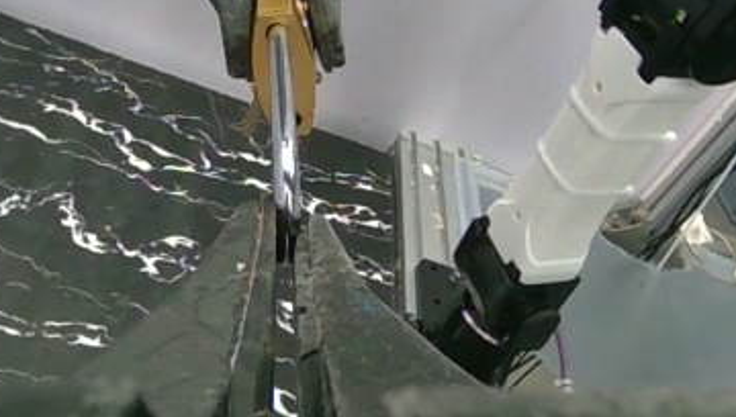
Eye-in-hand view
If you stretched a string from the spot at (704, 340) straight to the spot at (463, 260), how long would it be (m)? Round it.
0.39 m
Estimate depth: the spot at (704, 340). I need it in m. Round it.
0.95 m
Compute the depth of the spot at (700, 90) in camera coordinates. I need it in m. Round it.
0.53 m
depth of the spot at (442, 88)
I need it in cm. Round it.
93 cm
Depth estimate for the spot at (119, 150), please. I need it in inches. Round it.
30 in
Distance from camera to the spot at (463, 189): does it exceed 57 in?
no
